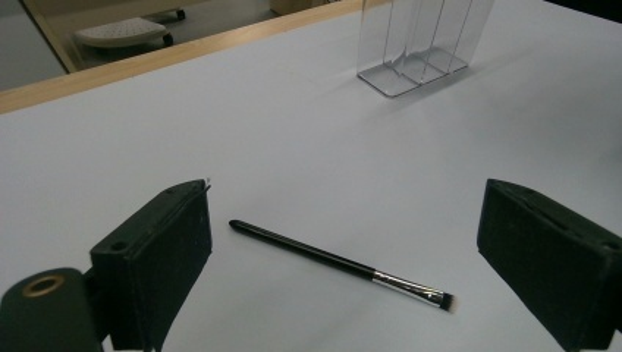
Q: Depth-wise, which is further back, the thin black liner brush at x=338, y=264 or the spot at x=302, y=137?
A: Looks like the spot at x=302, y=137.
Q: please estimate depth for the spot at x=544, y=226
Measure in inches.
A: Its depth is about 2.8in.
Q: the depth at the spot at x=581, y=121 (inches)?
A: 11.7in.
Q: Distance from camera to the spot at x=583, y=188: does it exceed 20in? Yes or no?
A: no
